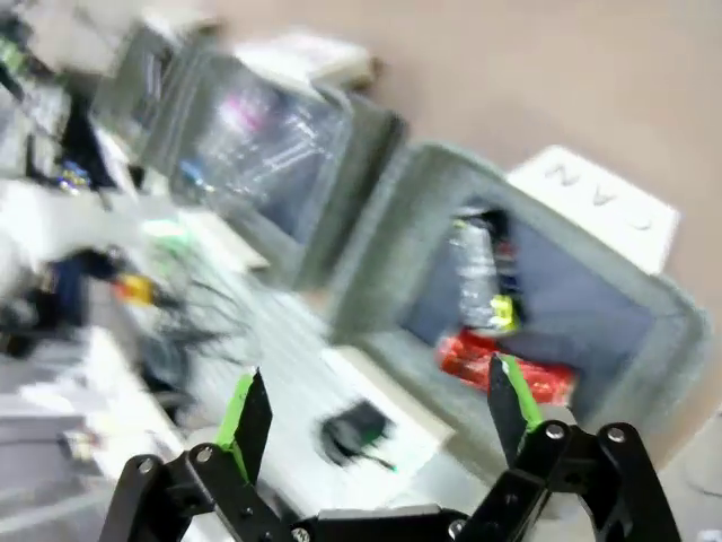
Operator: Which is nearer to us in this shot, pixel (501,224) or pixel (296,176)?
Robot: Pixel (501,224).
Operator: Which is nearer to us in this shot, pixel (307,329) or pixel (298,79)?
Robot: Pixel (298,79).
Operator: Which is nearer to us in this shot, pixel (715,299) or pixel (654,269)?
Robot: Pixel (654,269).
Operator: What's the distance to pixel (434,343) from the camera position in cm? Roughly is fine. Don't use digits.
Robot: Forty-two centimetres.
